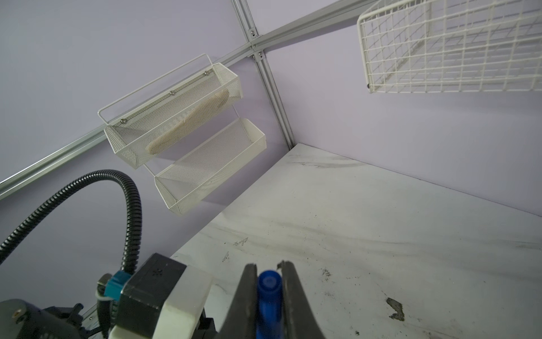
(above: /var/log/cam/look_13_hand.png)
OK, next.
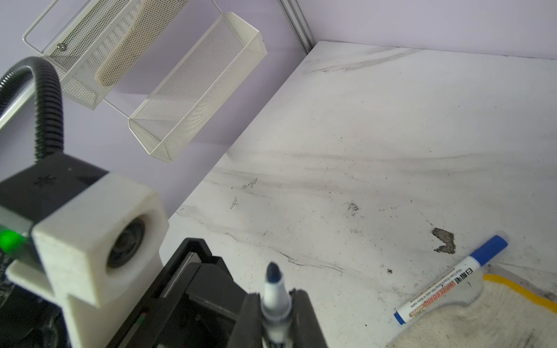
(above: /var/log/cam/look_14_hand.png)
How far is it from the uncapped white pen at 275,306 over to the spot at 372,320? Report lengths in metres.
0.273 m
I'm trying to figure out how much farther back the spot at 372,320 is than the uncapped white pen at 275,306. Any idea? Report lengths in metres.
0.214 m
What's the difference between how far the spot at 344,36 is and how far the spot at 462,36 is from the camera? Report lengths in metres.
0.208 m
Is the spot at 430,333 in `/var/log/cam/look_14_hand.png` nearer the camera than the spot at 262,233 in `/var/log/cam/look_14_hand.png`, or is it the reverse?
the spot at 430,333 in `/var/log/cam/look_14_hand.png`
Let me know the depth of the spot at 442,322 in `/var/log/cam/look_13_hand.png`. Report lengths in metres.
0.279 m
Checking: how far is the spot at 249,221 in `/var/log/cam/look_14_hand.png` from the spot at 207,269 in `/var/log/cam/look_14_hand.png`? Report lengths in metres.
0.353 m
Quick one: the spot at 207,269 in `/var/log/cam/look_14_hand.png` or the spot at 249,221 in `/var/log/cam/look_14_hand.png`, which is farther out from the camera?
the spot at 249,221 in `/var/log/cam/look_14_hand.png`
